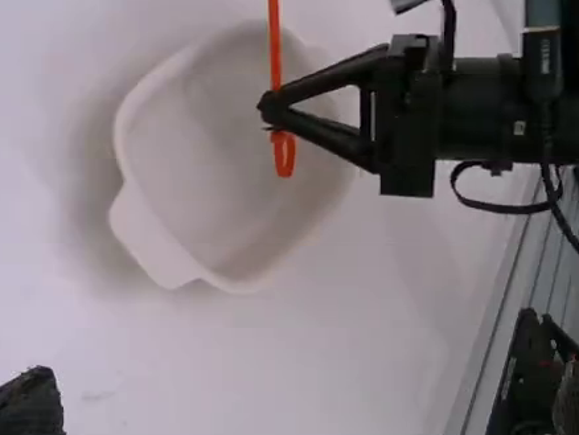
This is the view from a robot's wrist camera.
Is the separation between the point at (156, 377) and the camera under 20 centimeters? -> no
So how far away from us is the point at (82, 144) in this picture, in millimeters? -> 301 millimeters
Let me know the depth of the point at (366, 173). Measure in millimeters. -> 483 millimeters
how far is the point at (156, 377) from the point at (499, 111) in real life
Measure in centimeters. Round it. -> 24 centimeters
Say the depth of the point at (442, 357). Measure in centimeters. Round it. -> 51 centimeters
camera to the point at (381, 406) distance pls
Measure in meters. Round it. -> 0.43 meters
